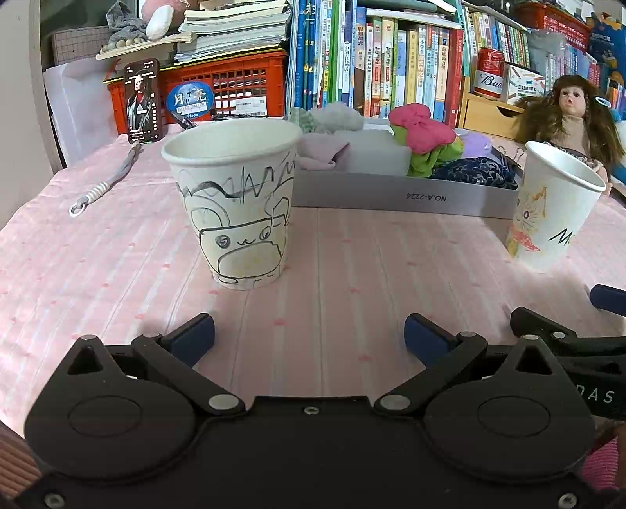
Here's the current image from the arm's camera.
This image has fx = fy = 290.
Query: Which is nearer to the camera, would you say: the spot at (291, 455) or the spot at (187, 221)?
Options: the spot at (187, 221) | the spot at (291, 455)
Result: the spot at (291, 455)
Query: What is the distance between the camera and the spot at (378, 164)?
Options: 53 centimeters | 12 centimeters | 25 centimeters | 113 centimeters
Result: 25 centimeters
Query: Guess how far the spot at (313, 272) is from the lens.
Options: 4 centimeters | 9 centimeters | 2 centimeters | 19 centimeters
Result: 19 centimeters
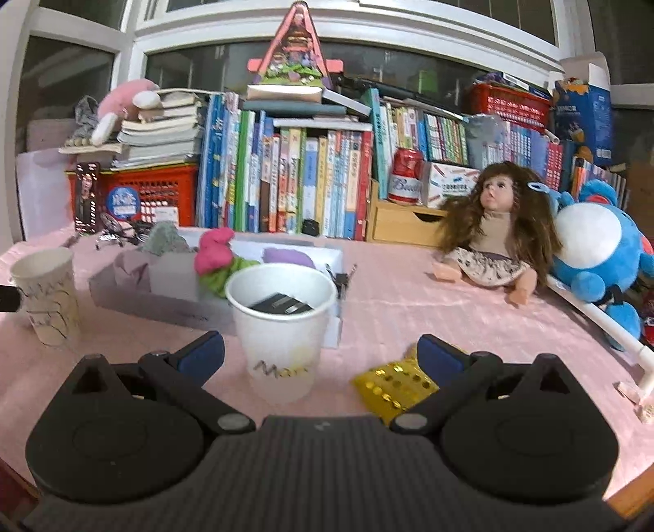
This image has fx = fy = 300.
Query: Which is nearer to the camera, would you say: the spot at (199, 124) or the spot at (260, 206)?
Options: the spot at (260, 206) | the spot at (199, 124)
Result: the spot at (199, 124)
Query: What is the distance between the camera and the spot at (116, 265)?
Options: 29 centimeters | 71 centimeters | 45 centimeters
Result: 29 centimeters
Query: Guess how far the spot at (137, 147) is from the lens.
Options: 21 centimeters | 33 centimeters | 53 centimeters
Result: 53 centimeters
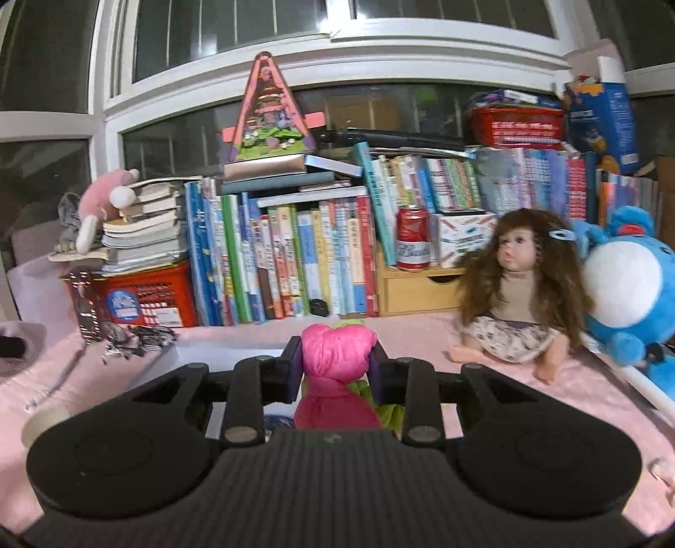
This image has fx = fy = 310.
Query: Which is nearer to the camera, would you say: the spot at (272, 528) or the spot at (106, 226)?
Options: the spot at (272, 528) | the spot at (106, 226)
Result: the spot at (272, 528)
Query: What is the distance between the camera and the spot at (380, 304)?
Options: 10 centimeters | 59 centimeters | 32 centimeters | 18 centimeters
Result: 59 centimeters
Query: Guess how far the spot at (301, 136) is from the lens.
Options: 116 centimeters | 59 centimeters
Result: 59 centimeters
